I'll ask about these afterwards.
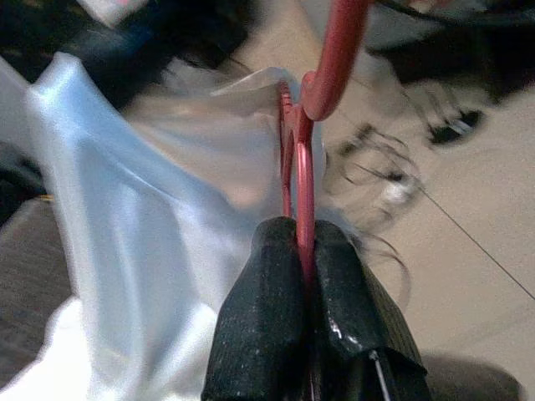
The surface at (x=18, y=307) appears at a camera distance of 509 mm.
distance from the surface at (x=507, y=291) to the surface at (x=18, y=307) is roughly 1038 mm
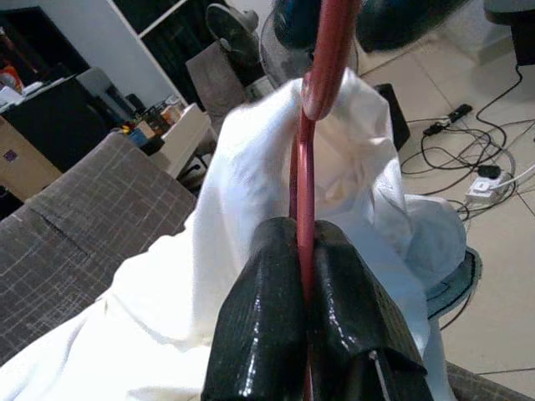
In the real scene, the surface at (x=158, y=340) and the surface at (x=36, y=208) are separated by 414 mm, point to point.
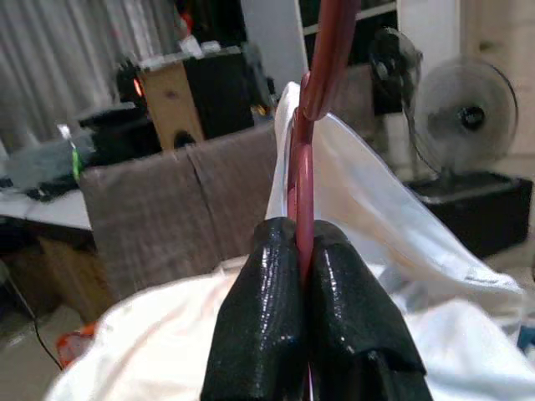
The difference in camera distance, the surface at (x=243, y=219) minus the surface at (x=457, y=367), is 392 mm.
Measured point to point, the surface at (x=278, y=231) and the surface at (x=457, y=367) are 189 mm apart.
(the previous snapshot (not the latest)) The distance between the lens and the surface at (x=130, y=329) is 263 mm.
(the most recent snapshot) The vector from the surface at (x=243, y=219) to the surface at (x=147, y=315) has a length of 326 mm.
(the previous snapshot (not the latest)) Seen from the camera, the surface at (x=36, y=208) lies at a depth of 522 mm.
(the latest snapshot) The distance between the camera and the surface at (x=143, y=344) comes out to 253 mm.
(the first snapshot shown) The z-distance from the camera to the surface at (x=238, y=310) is 62 mm.
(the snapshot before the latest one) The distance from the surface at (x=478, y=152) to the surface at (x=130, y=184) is 1326 mm.
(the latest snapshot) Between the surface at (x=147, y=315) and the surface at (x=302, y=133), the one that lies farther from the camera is the surface at (x=147, y=315).
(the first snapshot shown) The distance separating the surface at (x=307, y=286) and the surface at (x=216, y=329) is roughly 19 mm.
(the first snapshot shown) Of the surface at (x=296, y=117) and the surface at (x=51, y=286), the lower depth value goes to the surface at (x=296, y=117).
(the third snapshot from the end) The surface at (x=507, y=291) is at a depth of 844 mm.
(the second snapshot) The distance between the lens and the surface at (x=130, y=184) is 569 mm.
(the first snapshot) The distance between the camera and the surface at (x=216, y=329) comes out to 62 mm.
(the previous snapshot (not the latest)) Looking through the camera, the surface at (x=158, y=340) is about 231 mm away.
